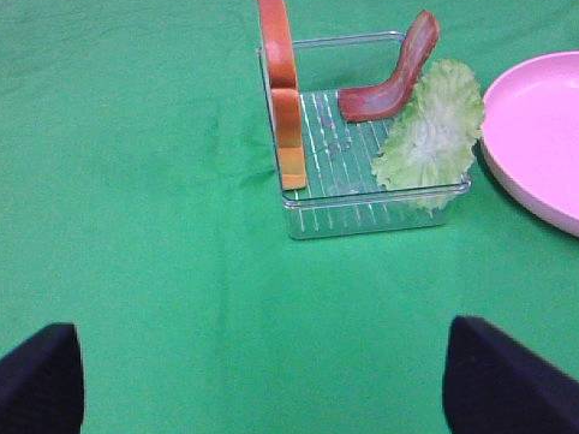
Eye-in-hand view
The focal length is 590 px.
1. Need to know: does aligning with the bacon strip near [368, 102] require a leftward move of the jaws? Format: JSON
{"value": false}
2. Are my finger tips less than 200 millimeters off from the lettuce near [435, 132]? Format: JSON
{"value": false}
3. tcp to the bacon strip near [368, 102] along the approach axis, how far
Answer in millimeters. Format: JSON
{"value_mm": 435}
